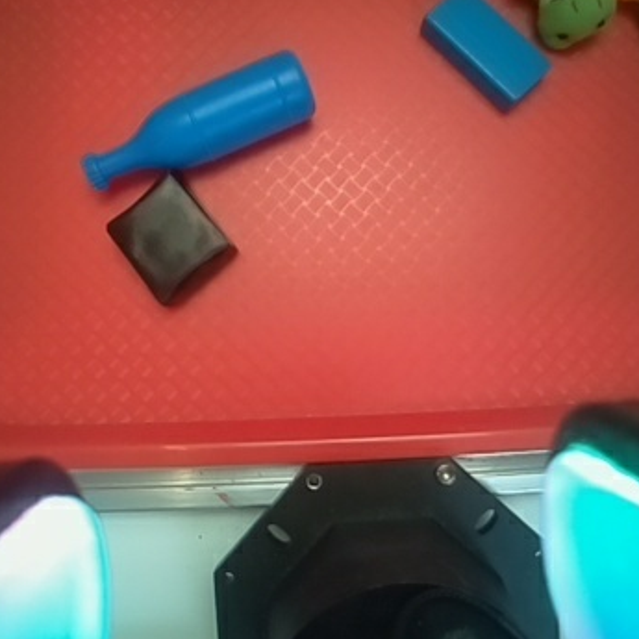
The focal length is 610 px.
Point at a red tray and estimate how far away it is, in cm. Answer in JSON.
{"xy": [323, 430], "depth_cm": 28.1}
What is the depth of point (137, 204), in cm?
28.2
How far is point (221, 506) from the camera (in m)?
0.293
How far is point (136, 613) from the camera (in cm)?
28.9
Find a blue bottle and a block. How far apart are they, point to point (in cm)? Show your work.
Blue bottle: pixel (206, 121), depth: about 27.7 cm
Block: pixel (486, 47), depth: about 29.4 cm
Gap across the image: about 13.8 cm
Depth gap = 29.4 - 27.7 = 1.7 cm
Total distance = sqrt(gap across the image^2 + depth gap^2) = sqrt(13.8^2 + 1.7^2) = 13.9 cm
